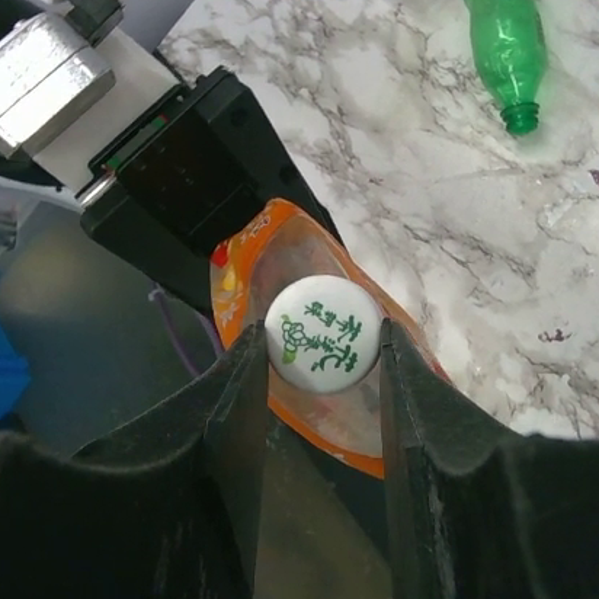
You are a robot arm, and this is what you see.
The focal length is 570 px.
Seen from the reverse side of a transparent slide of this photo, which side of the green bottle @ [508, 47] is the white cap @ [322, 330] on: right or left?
right
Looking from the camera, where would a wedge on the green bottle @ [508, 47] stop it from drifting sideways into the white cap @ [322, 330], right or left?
left
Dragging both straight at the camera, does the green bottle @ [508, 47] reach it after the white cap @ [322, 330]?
yes
